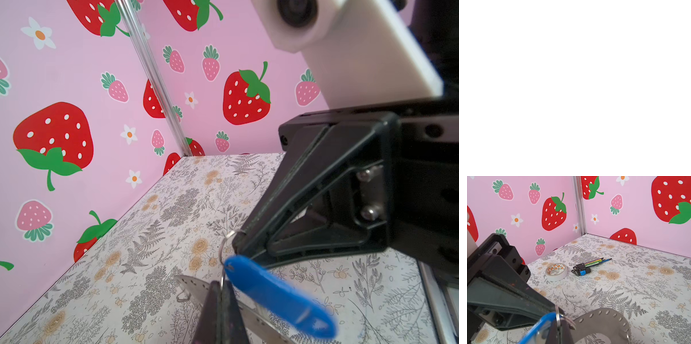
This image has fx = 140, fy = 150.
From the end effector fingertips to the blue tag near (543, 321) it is 0.012 meters.
